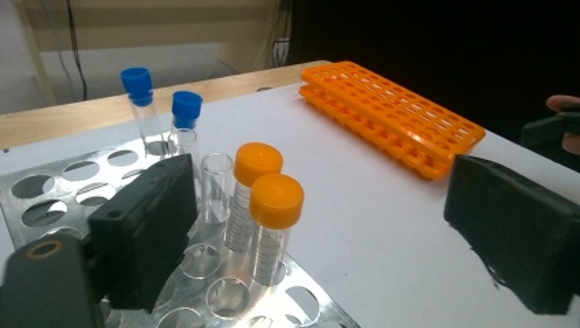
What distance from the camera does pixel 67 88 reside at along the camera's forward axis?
136.6cm

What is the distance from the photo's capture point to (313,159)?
352 mm

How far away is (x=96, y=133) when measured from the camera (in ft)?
1.035

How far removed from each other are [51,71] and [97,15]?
0.332 metres

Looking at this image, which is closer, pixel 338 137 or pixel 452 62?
pixel 338 137

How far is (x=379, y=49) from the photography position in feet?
4.052

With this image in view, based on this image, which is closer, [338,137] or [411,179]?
[411,179]

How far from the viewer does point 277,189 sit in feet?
0.382

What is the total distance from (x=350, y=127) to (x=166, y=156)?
0.901 ft

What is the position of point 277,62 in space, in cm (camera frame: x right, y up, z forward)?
(-7.2, 63.8, 186.7)

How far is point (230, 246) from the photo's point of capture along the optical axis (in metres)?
0.153

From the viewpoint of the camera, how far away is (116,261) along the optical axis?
2.45 inches

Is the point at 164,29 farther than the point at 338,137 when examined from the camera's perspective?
Yes

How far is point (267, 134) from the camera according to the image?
376 millimetres

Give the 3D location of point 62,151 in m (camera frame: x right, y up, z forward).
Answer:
(-0.220, 0.012, 0.285)

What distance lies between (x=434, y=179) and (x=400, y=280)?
0.153 meters

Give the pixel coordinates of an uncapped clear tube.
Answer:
(216, 185)

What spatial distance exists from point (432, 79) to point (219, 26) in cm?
110.8
